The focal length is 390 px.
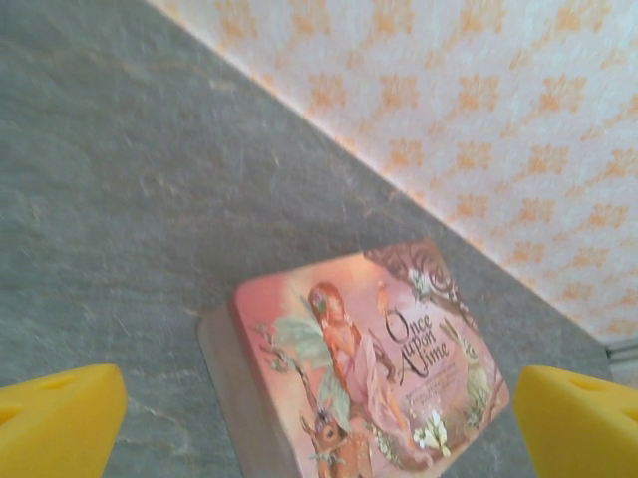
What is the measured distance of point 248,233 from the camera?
0.393 m

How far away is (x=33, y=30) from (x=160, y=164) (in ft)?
0.543

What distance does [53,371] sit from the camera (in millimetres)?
254

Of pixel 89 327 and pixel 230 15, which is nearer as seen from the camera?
pixel 89 327

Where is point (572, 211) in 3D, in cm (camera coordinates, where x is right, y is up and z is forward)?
(38.6, 4.2, 57.9)

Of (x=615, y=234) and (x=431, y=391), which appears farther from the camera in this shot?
(x=615, y=234)

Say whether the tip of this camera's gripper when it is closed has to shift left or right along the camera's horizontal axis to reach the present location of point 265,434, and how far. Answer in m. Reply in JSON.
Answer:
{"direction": "left", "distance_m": 0.033}

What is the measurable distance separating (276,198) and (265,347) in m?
0.214

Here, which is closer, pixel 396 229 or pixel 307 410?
pixel 307 410

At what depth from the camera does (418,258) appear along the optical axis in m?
0.388

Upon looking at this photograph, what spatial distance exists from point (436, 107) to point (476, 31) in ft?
0.321

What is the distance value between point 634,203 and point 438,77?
34.2cm

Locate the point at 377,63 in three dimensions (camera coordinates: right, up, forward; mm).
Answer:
(78, 218, 480)

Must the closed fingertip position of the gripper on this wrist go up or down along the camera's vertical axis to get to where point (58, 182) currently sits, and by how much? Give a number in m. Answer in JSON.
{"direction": "up", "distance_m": 0.080}

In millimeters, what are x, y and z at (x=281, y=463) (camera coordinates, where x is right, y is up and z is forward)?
(-21, -141, 246)

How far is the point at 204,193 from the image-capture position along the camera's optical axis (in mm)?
383

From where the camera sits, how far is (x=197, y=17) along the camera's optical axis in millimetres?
484

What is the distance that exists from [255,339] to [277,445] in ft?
0.222

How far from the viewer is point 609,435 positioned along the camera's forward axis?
66 mm

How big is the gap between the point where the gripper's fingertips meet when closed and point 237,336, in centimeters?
18.0

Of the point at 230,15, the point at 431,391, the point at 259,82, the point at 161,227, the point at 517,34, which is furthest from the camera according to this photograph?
the point at 259,82

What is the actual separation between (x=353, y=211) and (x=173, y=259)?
24.2 centimetres

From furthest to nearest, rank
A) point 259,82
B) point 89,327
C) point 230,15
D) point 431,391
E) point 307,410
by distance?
point 259,82
point 230,15
point 431,391
point 89,327
point 307,410

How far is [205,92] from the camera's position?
0.446 meters

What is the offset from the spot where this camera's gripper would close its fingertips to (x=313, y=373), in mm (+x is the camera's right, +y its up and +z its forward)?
(-2, -55, 169)

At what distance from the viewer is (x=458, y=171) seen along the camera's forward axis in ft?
1.874

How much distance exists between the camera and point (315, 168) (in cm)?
49.5
